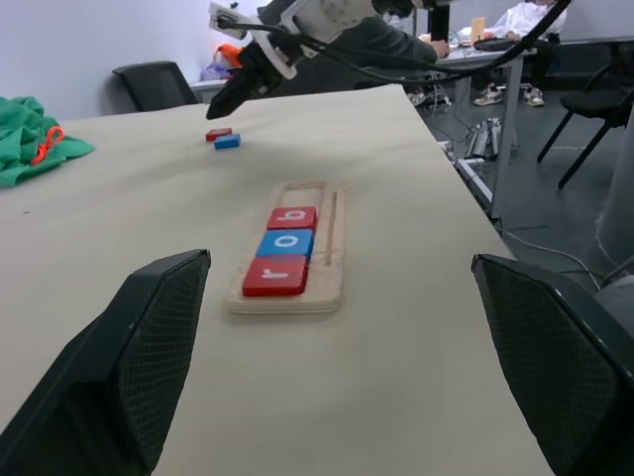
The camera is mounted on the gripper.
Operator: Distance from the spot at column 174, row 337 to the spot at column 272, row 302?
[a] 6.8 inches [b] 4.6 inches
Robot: b
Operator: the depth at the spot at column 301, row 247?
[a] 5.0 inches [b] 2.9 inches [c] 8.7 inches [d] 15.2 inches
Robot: c
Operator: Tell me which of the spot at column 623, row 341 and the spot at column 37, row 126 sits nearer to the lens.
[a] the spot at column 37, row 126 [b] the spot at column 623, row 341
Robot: b
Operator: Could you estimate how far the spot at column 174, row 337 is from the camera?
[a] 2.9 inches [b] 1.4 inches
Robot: a
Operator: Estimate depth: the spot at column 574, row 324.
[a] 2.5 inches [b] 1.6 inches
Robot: a
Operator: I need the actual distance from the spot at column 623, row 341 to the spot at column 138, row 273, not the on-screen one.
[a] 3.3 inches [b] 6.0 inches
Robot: a
